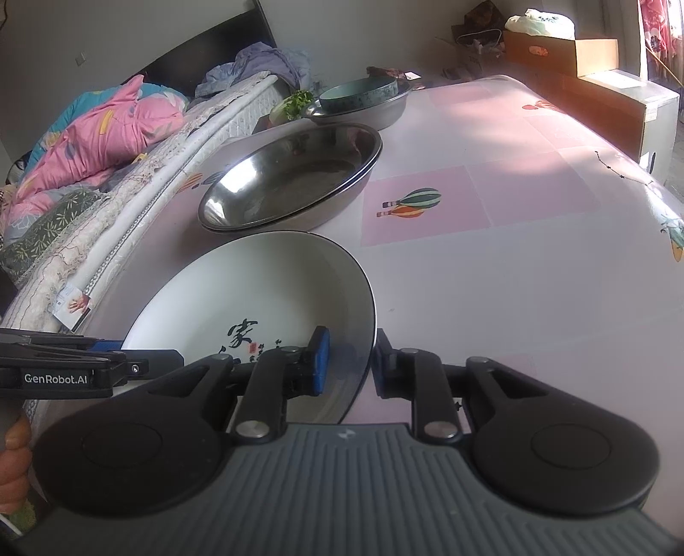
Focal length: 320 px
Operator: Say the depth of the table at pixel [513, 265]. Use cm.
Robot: 18.4 centimeters.
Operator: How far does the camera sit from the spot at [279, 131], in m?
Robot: 0.547 meters.
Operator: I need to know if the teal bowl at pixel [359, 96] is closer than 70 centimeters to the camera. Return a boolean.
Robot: True
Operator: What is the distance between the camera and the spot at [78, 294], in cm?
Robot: 34.6 centimeters.
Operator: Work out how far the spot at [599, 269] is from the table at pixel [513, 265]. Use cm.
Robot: 6.1 centimeters.
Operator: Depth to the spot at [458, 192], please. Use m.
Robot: 0.256 meters.
